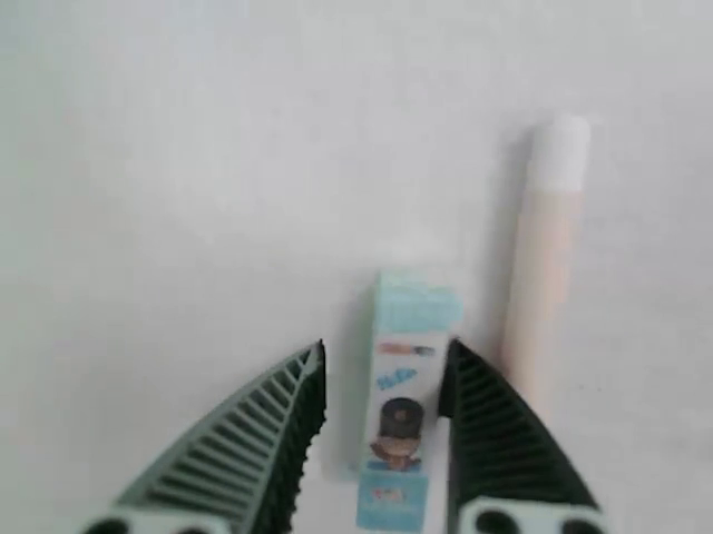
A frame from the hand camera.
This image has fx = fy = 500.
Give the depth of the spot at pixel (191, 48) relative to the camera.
134 millimeters.
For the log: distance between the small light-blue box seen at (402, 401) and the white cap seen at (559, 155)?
70 millimeters.
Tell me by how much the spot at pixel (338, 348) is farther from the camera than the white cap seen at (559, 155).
23 millimeters.
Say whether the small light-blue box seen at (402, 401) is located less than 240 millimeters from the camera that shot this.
Yes.
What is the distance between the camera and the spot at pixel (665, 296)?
128 millimeters.
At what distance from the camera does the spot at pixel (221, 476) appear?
86 millimeters.
